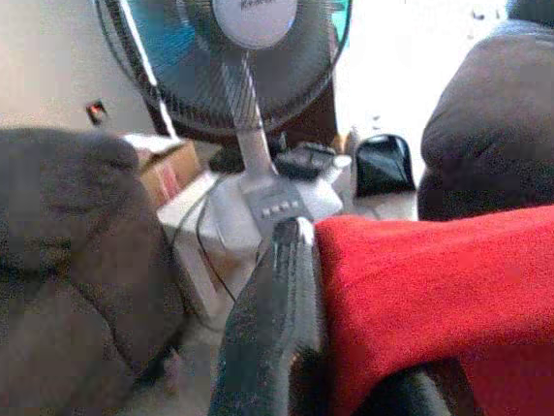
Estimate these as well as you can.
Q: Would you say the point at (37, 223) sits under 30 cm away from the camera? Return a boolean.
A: false
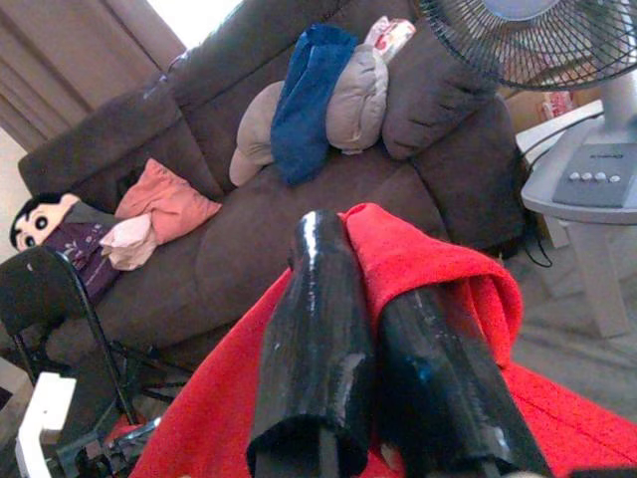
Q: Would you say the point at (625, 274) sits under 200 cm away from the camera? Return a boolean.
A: true
